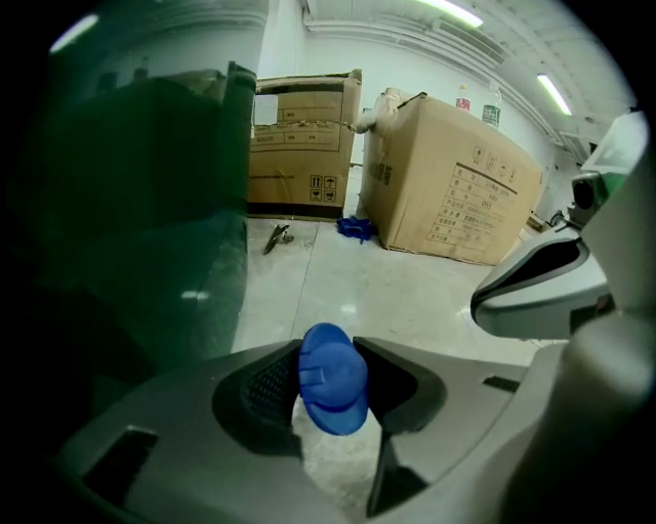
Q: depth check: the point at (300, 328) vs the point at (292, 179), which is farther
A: The point at (292, 179) sits farther back.
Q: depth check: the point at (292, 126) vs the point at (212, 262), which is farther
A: The point at (292, 126) sits farther back.
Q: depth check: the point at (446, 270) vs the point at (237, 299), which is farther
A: The point at (446, 270) sits farther back.
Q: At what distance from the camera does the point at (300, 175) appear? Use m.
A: It's 0.504 meters away.
